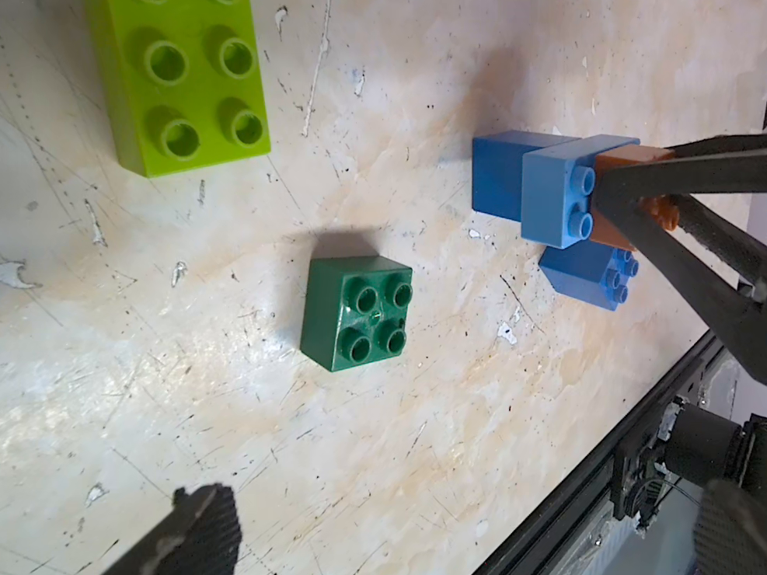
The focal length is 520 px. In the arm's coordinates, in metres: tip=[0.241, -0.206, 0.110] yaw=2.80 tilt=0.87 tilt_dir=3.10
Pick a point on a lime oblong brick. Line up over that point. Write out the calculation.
Lime oblong brick: pixel (164, 8)
Where the gripper would land: (216, 344)
Error right in the image: about -0.012 m
Error up in the image: about 0.087 m
Image right, in the arm's axes = (cos(yaw), sin(yaw)) = (cos(2.80), sin(2.80)) = (-0.942, 0.335)
Image up, in the arm's axes = (-sin(yaw), cos(yaw)) = (-0.335, -0.942)
Move = error right * image right + error up * image up = -0.012 * (-0.942, 0.335) + 0.087 * (-0.335, -0.942) = (-0.018, -0.086) m
New position = tip + move = (0.241, -0.206) + (-0.018, -0.086) = (0.223, -0.292) m
Distance to move = sqrt((-0.018)^2 + (-0.086)^2) = 0.088 m
Lined up before the move (within 0.02 m)? 0.088 >= 0.02, so no
